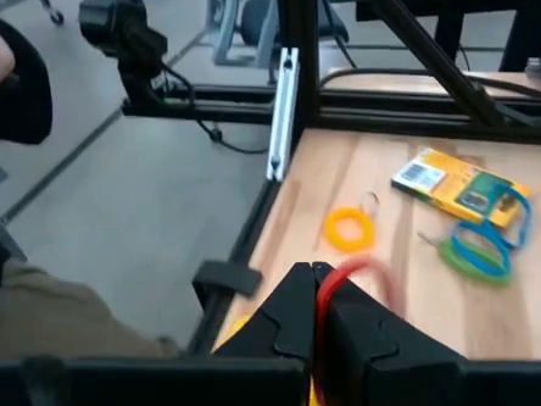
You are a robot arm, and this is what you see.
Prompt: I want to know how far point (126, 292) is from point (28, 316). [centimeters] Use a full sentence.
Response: The direct distance between point (126, 292) and point (28, 316) works out to 77.7 cm.

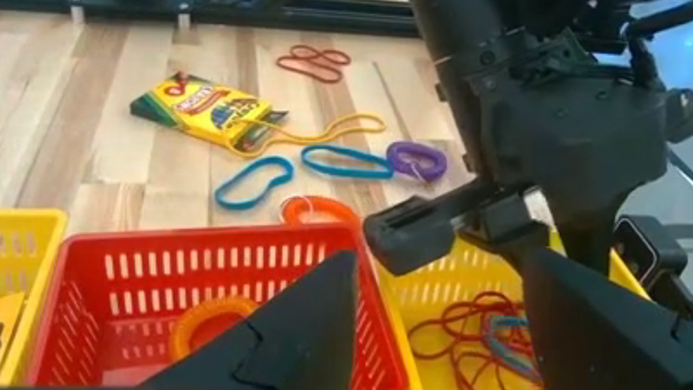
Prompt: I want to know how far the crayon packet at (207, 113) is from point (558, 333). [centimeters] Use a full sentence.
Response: The direct distance between the crayon packet at (207, 113) and point (558, 333) works out to 43.5 cm.

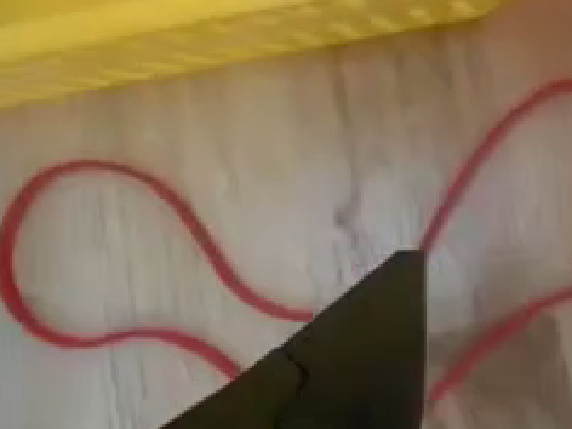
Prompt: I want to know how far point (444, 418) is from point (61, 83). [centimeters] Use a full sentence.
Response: The direct distance between point (444, 418) and point (61, 83) works out to 8.9 cm.

